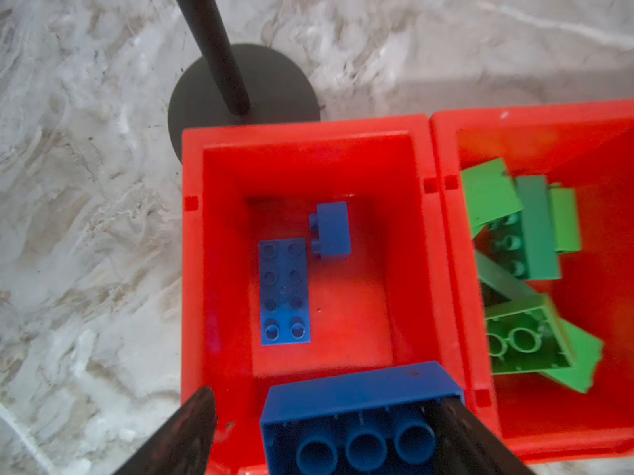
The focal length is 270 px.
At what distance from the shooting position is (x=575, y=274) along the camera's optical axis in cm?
17.8

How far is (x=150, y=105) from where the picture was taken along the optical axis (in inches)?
8.63

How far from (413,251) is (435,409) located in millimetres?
74

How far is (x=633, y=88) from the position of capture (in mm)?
224

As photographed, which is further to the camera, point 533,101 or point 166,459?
point 533,101

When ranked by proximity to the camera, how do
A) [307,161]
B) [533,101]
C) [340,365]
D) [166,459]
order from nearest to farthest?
[166,459]
[307,161]
[340,365]
[533,101]

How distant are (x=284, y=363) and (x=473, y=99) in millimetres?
243

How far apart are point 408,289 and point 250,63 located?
0.624 ft

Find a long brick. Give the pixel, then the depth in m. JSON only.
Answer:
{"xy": [358, 390], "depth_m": 0.082}

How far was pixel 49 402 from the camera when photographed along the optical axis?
180 millimetres

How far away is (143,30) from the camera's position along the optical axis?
231mm

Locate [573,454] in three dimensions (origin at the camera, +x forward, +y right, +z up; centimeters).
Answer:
(14.5, 14.6, -11.5)

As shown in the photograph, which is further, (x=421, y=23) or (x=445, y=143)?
(x=421, y=23)

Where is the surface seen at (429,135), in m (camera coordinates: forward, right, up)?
(0.131, 0.055, 0.046)

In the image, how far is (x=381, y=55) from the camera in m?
0.228

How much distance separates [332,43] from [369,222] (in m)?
0.146

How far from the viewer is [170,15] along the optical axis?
23.4cm

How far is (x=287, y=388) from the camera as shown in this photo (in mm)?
87
